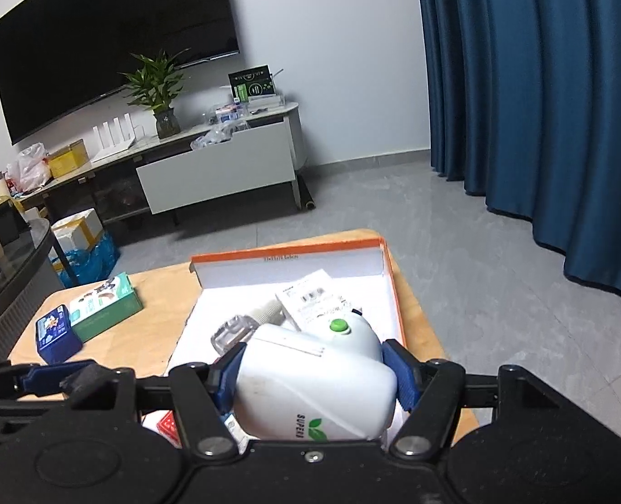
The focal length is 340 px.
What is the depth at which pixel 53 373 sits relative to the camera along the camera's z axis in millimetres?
149

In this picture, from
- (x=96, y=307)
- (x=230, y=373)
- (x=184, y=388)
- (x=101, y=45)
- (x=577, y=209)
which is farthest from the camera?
(x=101, y=45)

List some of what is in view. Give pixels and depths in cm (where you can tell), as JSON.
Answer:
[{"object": "green button", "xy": [339, 325], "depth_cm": 12.6}, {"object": "big wall television", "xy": [108, 43], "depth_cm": 121.8}, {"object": "glass-topped side table", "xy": [8, 259]}]

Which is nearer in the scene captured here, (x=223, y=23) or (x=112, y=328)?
(x=112, y=328)

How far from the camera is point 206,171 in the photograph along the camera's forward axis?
1244 millimetres

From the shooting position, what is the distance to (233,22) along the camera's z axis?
4.223 ft

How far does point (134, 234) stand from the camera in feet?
5.323

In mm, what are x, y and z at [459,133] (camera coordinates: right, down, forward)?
(699, -566, 1425)

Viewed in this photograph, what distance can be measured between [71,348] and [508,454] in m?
0.456

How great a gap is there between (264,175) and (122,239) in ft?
2.925

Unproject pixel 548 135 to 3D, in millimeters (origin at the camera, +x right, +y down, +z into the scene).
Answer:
(770, -391, 857)

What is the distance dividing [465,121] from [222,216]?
3.947 feet

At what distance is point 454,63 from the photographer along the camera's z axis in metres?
1.248

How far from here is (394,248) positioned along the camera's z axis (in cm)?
114.9

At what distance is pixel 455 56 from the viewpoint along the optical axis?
4.025ft

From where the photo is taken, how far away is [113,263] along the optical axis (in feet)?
4.474

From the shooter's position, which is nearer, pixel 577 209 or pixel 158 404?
pixel 158 404

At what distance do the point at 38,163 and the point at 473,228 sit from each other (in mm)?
2032
